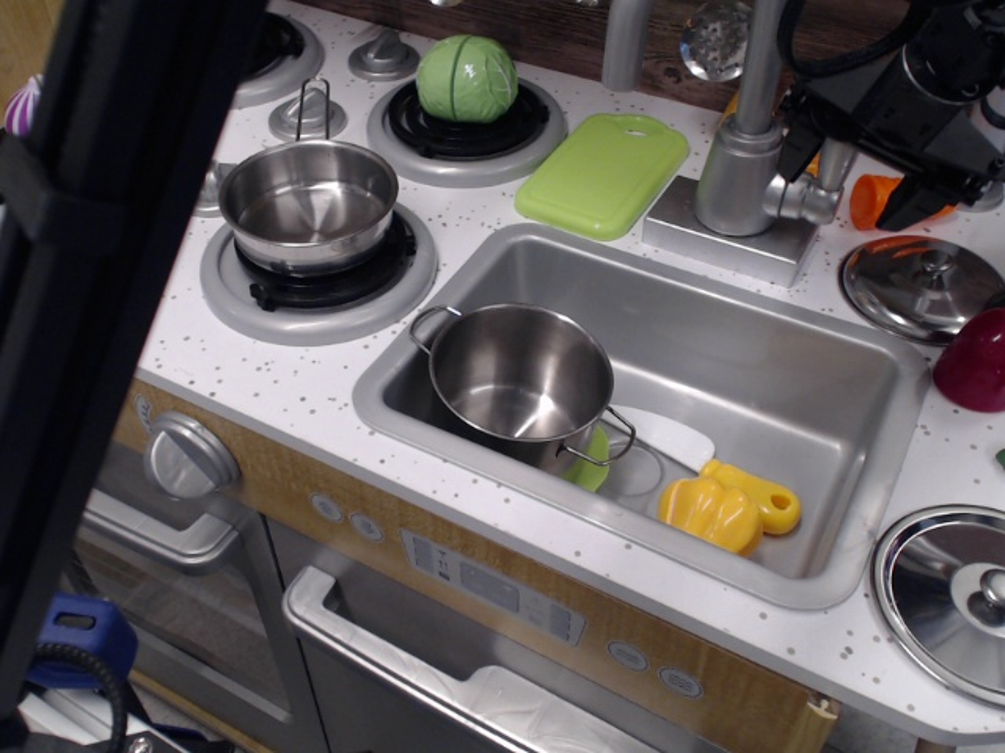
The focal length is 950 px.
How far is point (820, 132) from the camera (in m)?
0.447
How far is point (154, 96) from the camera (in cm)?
13.9
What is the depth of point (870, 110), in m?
0.432
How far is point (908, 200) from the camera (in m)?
0.462
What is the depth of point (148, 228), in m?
0.150
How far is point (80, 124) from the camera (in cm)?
13.7
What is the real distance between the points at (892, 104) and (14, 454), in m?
0.378
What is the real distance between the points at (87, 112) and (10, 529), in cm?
7.4
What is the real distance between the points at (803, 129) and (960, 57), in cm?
8.7
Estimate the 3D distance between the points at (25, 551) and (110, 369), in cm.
3.8
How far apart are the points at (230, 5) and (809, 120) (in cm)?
36.3
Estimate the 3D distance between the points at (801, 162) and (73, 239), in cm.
40.0
